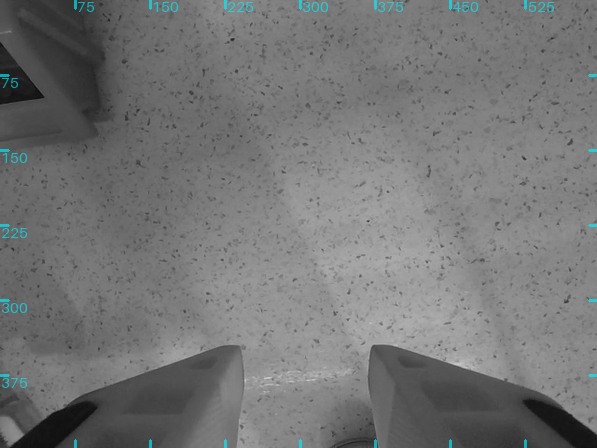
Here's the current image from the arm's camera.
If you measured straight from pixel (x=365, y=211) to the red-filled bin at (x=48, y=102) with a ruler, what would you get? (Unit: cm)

19.4

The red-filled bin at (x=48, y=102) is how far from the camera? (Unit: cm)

19.9

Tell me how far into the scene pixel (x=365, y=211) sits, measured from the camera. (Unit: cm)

23.6

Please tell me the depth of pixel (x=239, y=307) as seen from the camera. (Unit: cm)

24.8

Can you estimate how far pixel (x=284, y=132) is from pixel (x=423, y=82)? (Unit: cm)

9.3

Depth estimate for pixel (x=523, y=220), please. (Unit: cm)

22.8

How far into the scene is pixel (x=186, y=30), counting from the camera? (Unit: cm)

23.7

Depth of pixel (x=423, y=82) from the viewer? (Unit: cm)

22.7

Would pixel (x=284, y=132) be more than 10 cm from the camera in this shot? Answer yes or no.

Yes.

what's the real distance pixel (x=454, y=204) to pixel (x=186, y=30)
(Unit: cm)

20.7

